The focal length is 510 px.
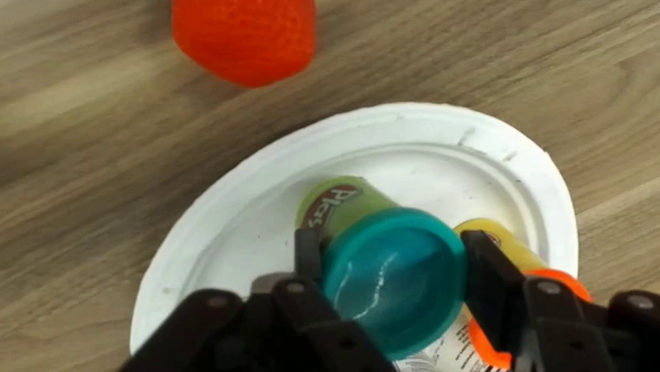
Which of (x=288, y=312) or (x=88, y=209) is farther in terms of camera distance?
(x=88, y=209)

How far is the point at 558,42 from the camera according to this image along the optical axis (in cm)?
23.1

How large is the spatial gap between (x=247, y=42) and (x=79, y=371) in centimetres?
17.5

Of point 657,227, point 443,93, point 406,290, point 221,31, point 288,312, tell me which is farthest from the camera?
point 657,227

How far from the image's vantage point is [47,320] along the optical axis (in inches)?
8.28

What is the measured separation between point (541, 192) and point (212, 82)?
0.506 ft

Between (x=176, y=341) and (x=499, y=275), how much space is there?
0.084 metres

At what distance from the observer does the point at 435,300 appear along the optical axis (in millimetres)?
165

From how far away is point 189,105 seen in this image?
191mm

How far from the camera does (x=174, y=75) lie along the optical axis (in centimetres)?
18.5

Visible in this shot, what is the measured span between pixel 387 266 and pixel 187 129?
9.3cm

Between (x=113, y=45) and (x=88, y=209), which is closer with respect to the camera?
(x=113, y=45)

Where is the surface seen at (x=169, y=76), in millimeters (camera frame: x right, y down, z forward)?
(-59, -40, 184)

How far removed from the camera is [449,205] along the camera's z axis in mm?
249

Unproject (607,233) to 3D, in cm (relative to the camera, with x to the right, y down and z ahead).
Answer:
(15.5, 2.7, 29.7)

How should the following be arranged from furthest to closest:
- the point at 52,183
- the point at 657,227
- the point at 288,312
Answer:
the point at 657,227, the point at 52,183, the point at 288,312

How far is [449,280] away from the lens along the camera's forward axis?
6.39 inches

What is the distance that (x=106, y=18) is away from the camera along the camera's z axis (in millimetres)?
170

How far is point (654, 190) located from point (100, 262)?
0.948 feet

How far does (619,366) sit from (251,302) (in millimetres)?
85

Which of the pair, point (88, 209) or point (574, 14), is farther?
point (574, 14)

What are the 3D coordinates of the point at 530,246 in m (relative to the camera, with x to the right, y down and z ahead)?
(0.100, 0.030, 0.263)

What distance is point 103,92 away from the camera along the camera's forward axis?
18.0 cm
